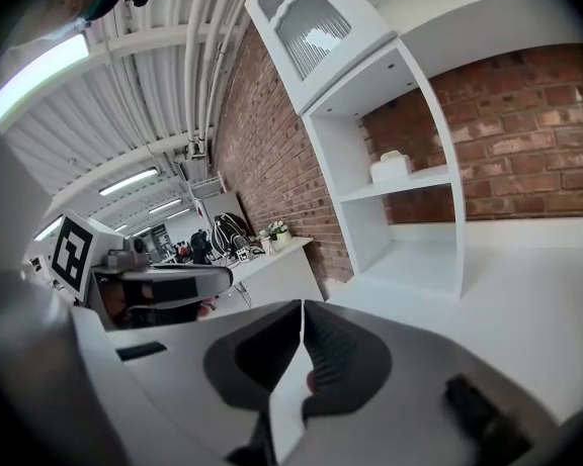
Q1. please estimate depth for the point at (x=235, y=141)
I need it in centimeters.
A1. 163.3 centimeters

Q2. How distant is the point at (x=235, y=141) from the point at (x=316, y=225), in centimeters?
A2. 149.1 centimeters

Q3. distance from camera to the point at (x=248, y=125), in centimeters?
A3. 123.9 centimeters

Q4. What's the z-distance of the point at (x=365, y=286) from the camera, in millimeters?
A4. 397 millimeters

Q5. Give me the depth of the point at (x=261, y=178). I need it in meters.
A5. 1.443 meters

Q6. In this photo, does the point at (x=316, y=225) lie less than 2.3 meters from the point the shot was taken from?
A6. yep

